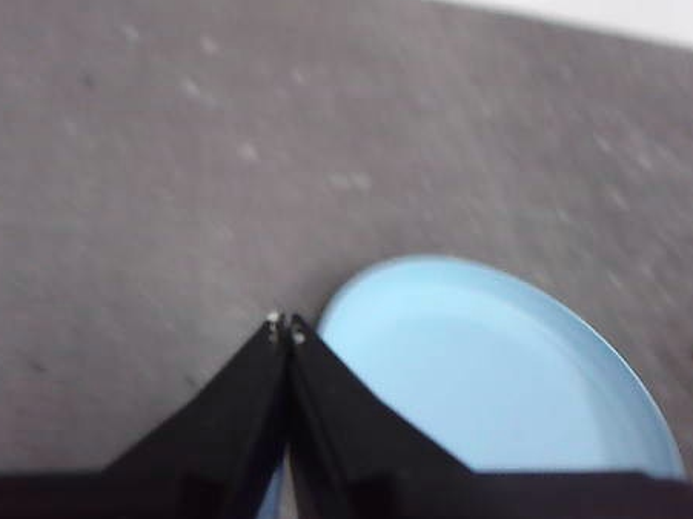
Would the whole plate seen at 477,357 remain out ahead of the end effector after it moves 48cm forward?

Nope

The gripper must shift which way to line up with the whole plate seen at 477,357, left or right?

Right

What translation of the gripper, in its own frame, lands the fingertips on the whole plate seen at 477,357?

11.3cm right / 16.1cm down / 23.8cm forward

